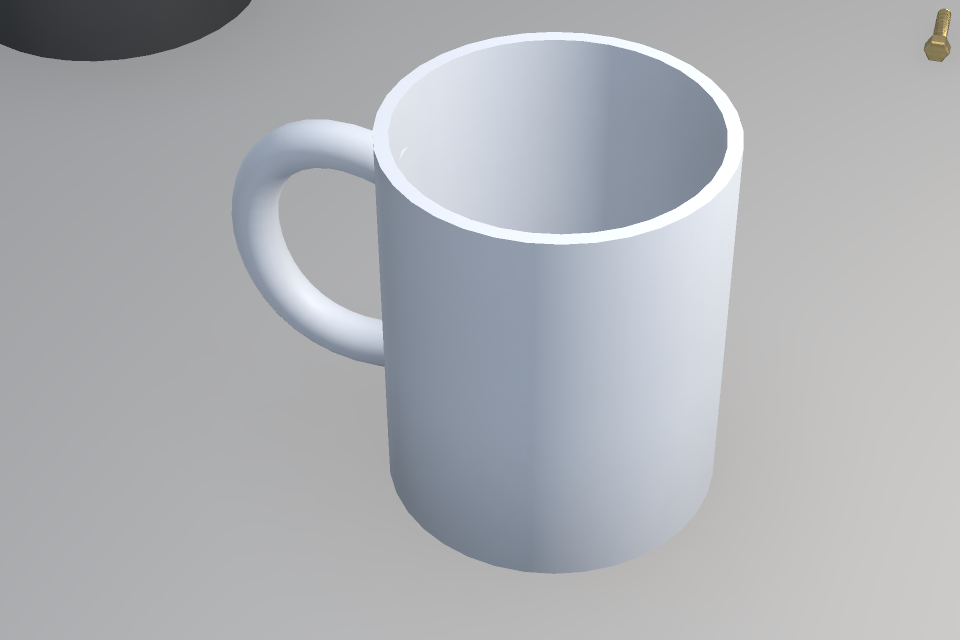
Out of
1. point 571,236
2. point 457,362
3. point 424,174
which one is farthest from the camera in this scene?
point 424,174

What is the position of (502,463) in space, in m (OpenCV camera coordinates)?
(0.004, 0.028, 0.389)

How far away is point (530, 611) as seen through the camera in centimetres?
39.9

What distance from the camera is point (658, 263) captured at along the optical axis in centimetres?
36.0

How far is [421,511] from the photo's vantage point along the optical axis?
41.4 centimetres

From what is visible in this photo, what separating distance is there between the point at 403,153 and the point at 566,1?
0.196 meters

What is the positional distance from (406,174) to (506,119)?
0.028 m

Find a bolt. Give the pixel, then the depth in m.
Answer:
(939, 38), 0.550 m

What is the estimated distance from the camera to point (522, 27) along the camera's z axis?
0.568m

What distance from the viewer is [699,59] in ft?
1.819

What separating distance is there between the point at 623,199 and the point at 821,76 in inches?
5.70

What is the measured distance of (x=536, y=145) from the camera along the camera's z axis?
0.420 metres

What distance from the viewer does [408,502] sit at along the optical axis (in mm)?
418

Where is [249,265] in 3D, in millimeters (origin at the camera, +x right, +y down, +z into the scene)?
(-49, -12, 424)

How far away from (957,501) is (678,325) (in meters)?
0.088

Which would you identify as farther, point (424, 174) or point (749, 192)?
point (749, 192)

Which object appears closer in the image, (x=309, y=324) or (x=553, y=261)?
(x=553, y=261)

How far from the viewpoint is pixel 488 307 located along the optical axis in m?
0.364
